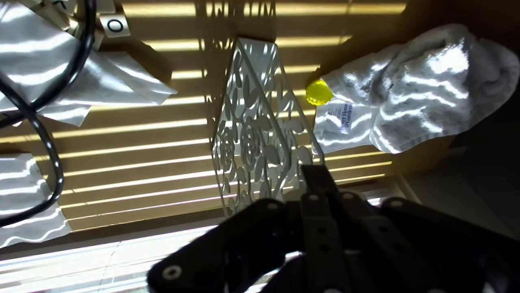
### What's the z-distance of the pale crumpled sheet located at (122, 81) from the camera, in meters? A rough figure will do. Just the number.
0.27

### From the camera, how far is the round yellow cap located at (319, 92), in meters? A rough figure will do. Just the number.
0.34

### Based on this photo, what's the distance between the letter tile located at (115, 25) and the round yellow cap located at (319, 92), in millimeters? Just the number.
212

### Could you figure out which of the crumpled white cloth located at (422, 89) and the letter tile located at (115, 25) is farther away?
crumpled white cloth

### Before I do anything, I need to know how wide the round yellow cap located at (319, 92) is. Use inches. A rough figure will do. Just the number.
1

